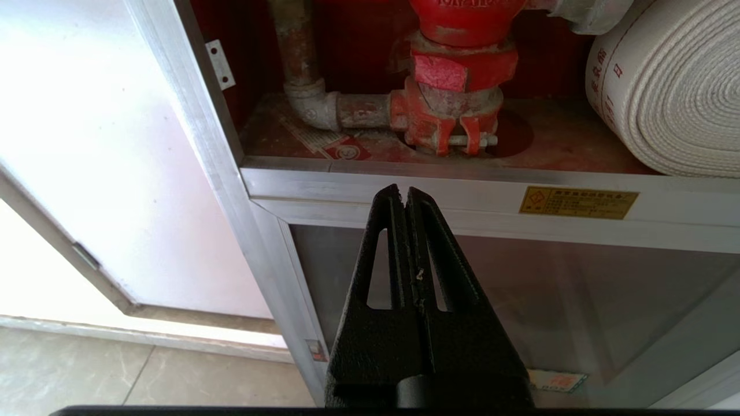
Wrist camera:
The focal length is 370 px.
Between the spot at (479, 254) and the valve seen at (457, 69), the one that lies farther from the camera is the spot at (479, 254).
